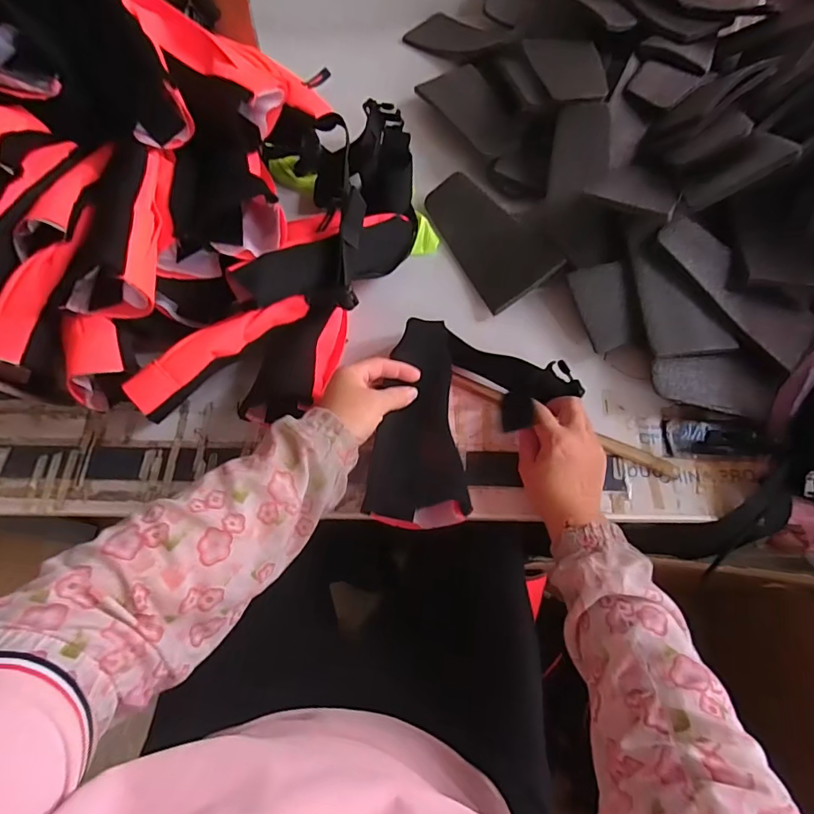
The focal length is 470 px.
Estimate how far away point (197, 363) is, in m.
0.485
